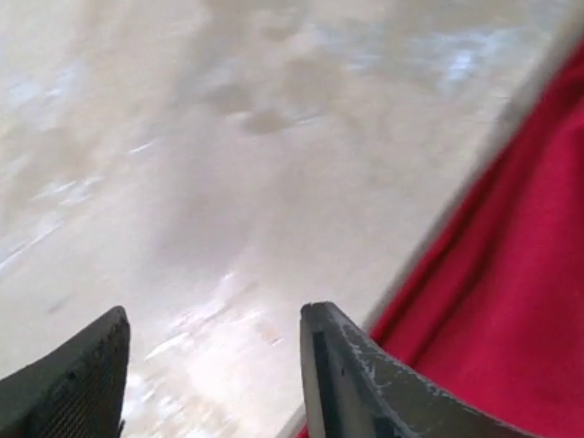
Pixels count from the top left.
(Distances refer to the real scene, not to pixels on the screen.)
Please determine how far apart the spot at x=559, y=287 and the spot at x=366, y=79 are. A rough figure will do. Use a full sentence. The segment joining the spot at x=559, y=287 and the spot at x=366, y=79 has a length of 9cm.
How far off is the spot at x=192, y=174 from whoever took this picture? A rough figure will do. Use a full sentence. Seen from the camera, the spot at x=192, y=174 lies at a depth of 19cm.
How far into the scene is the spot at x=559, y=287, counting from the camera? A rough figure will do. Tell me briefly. The spot at x=559, y=287 appears at a camera distance of 19cm.
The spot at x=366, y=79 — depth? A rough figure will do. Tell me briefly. The scene depth at the spot at x=366, y=79 is 18cm.
